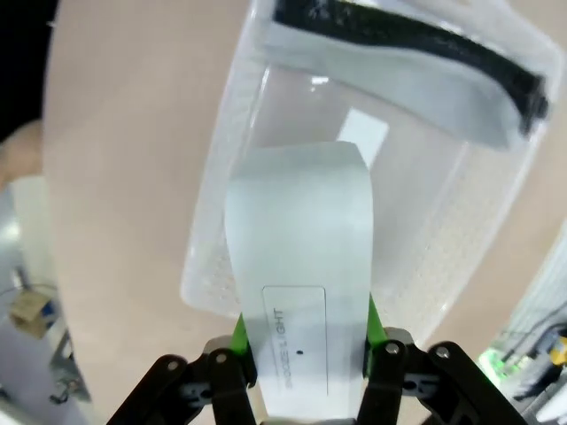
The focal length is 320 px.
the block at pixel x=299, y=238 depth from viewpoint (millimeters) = 100
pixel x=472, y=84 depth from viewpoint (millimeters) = 152
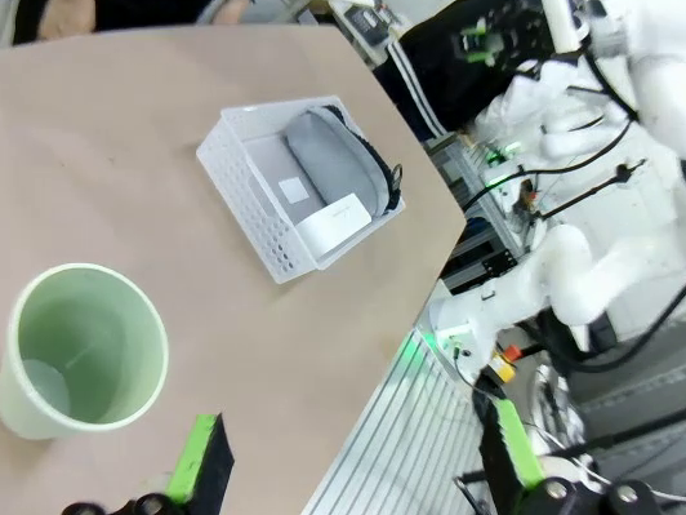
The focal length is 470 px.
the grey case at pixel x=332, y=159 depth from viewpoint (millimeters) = 669
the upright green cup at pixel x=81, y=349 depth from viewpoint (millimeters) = 292
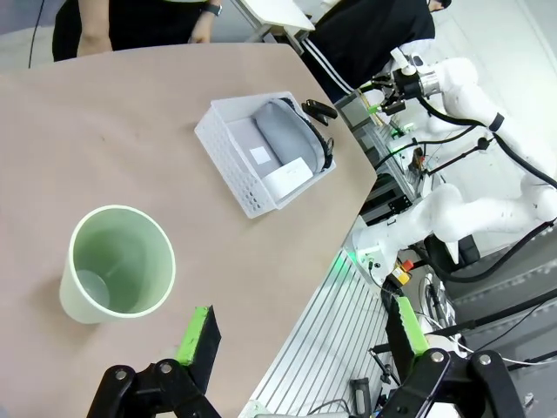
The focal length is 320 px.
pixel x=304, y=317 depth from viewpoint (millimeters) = 763
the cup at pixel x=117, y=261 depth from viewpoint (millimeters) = 300
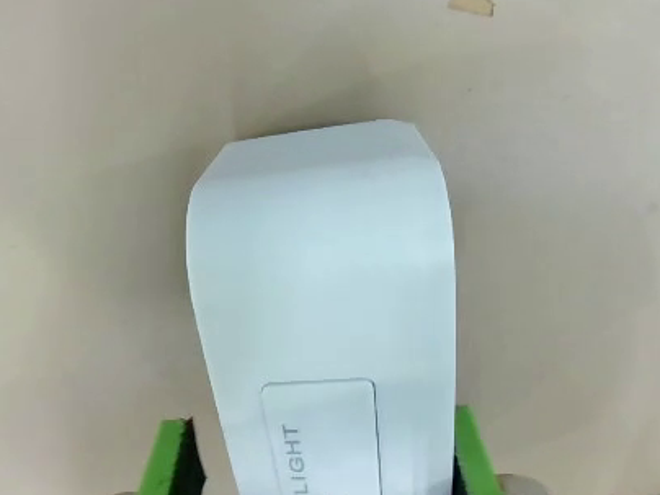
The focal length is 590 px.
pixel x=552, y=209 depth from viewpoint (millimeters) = 170
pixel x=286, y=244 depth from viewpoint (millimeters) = 98
